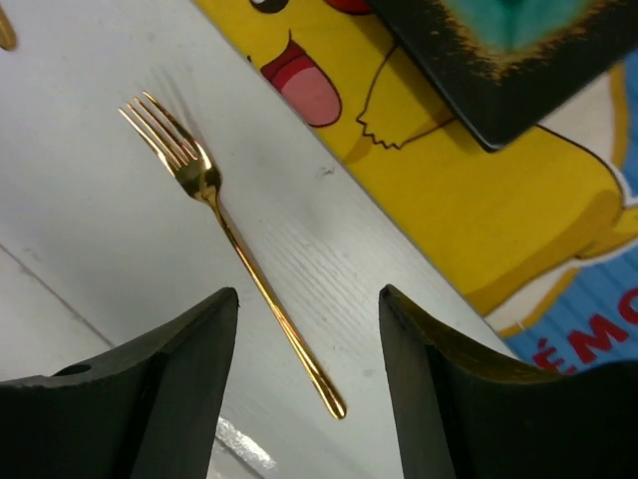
<question>What depth would a depth sensor at the camera report for the fork at (255, 265)?</question>
<answer>approx. 22.4 cm</answer>
<question>What depth would a depth sensor at the camera report for the point at (570, 135)?</question>
<answer>approx. 17.5 cm</answer>
<question>What depth would a depth sensor at the camera report for the point at (136, 50)?</question>
<answer>approx. 19.8 cm</answer>
<question>What depth would a depth sensor at the camera report for the point at (579, 59)?</question>
<answer>approx. 15.3 cm</answer>
<question>What depth would a depth sensor at the camera report for the point at (620, 157)?</question>
<answer>approx. 17.5 cm</answer>
